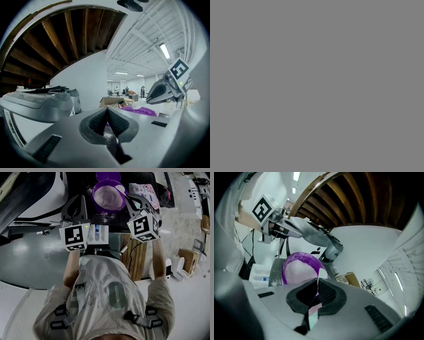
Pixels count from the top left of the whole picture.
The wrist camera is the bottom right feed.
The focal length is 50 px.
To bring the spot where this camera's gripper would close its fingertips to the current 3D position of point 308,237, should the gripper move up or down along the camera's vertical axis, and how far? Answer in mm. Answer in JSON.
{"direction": "up", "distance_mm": 204}

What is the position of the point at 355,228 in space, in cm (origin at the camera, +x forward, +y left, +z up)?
(105.7, -99.4, 69.3)

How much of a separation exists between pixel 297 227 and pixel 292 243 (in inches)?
13.50

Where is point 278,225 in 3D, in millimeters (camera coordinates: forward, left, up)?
(112, 123, 87)

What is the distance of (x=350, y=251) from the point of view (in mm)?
1195

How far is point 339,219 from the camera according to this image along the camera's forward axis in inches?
46.64

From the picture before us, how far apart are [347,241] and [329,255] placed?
71.8 cm

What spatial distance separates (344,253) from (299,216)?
1.833 meters

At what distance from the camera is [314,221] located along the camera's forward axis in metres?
1.535

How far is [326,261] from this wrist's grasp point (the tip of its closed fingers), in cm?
108.0

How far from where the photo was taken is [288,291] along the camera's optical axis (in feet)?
0.163

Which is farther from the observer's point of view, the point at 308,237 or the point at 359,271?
the point at 359,271

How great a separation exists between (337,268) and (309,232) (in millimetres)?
928

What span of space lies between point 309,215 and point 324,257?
1405 millimetres

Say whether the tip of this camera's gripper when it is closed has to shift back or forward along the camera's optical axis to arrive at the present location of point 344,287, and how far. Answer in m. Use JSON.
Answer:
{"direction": "back", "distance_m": 0.043}

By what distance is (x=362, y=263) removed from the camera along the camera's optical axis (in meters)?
0.977

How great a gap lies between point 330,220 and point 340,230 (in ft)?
1.633

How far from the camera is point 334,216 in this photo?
121.0 centimetres

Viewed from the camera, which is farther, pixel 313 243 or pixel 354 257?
pixel 354 257

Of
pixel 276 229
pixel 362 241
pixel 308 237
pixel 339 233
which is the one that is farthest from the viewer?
pixel 339 233

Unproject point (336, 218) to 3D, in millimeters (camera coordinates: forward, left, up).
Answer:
(1283, -532, 1082)

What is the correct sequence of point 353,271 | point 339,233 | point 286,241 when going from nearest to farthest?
point 286,241
point 353,271
point 339,233

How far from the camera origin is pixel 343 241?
133.5 cm

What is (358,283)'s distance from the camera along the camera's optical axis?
0.604 metres

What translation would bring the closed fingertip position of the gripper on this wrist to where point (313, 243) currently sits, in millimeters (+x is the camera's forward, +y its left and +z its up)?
(361, 47, 163)

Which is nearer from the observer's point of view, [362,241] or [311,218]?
[362,241]

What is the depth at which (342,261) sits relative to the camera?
1.349m
